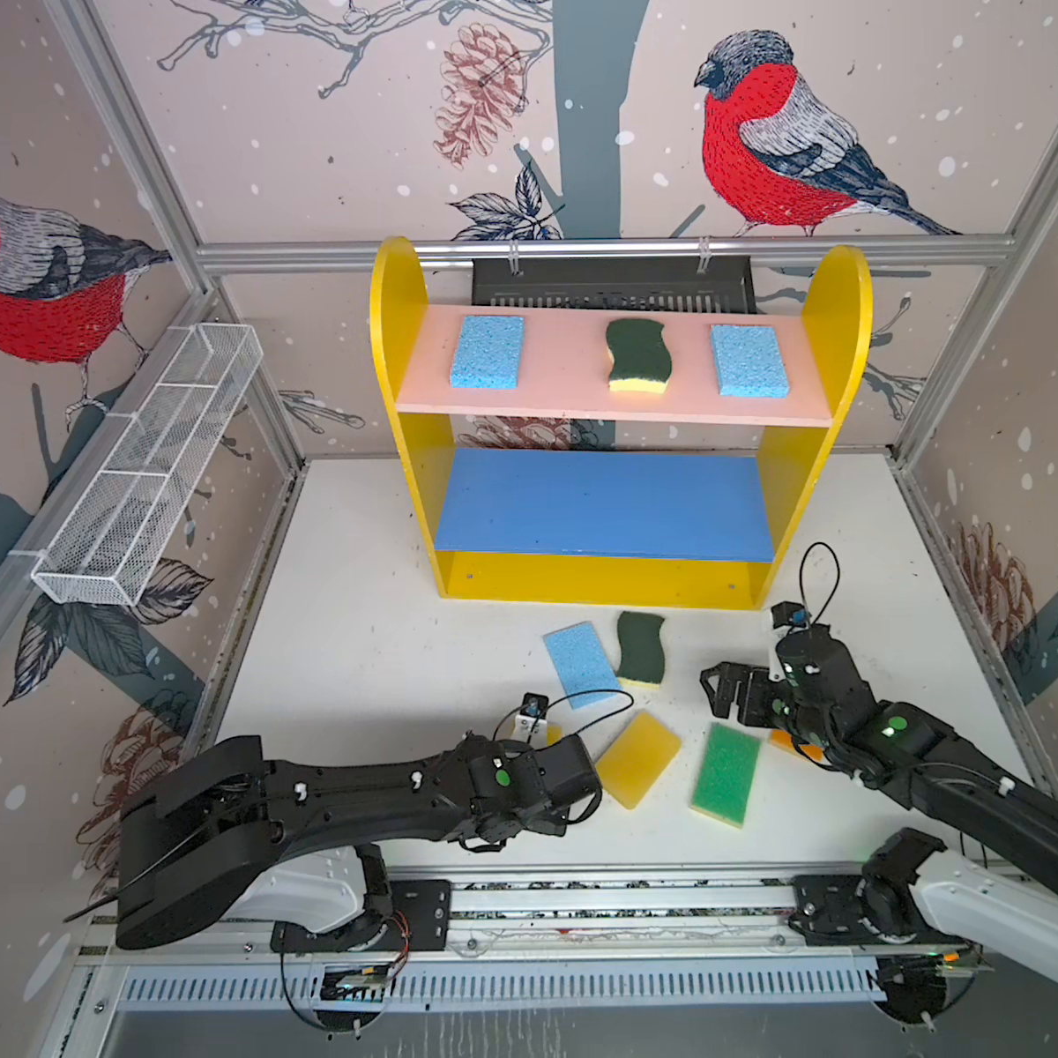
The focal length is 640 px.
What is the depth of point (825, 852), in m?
0.80
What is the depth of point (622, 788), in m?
0.85
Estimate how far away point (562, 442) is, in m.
1.26
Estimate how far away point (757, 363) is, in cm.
74.9
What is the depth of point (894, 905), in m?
0.65
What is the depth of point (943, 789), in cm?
53.8
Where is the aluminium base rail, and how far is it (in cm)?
(469, 911), 76.2 cm
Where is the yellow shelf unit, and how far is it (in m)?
(639, 525), 0.950 m
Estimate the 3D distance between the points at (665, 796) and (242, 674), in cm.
63.7
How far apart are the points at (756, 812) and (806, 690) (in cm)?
28.0
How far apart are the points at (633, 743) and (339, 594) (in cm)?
52.6
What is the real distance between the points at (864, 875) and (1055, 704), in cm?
44.1
